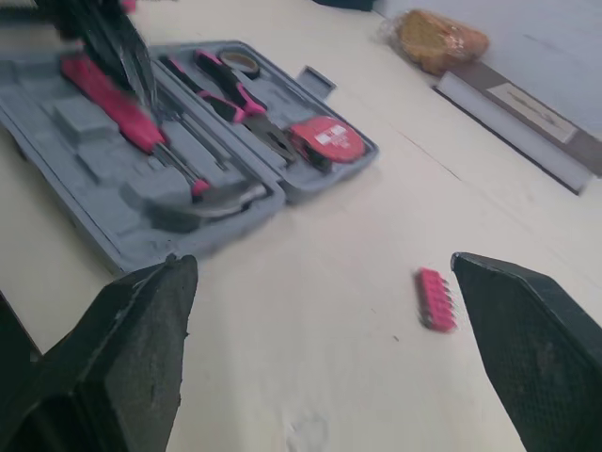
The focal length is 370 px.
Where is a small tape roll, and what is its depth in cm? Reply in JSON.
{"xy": [237, 60], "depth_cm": 39.1}
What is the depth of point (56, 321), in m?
0.178
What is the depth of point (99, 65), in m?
0.263
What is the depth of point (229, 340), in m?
0.204
